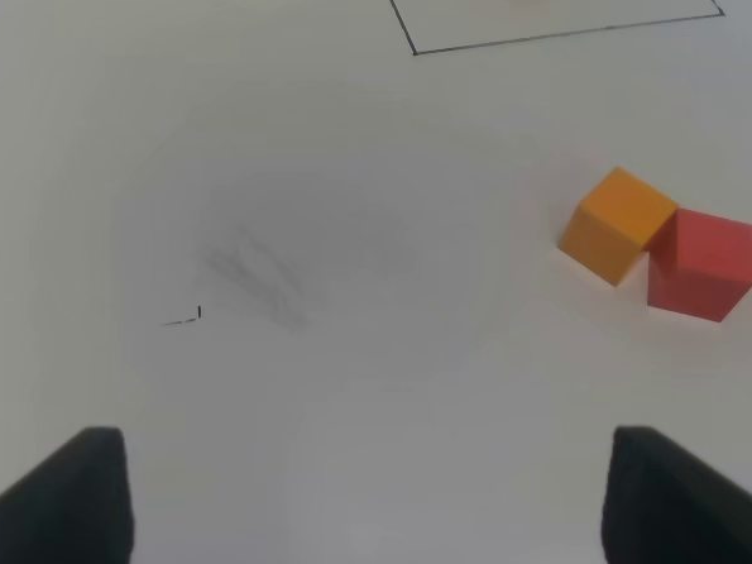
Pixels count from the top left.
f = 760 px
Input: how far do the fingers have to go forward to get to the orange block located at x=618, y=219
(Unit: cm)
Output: 26 cm
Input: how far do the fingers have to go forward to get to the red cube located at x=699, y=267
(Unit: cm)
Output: 24 cm
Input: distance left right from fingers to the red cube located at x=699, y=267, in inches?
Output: 7 in to the right
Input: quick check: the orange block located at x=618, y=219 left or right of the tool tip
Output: Right
